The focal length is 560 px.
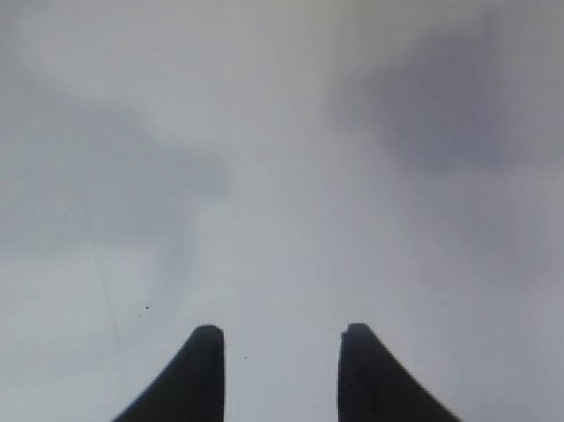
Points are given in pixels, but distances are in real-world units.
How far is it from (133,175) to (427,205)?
0.141 meters

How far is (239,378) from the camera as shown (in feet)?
0.877

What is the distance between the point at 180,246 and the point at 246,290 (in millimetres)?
37

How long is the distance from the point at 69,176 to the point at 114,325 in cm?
7.3

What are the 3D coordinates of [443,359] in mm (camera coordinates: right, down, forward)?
(79, 73, 276)

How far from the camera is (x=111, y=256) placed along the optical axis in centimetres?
26.0

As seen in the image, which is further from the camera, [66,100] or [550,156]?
[550,156]

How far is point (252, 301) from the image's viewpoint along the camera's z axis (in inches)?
10.52

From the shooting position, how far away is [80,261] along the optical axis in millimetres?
259

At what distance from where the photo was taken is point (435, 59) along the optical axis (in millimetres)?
274

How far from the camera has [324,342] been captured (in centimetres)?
27.1

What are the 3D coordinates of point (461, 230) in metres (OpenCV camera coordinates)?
(0.088, 0.010, 0.276)

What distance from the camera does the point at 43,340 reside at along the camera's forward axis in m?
0.258

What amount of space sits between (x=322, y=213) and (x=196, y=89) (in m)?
0.083

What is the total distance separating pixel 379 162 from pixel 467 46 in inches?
2.77

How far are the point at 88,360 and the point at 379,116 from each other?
179 millimetres

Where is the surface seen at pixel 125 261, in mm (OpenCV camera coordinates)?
(-73, 24, 261)

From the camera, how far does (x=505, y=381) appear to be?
0.918ft

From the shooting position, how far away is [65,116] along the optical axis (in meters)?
0.257

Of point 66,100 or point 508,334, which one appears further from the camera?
point 508,334
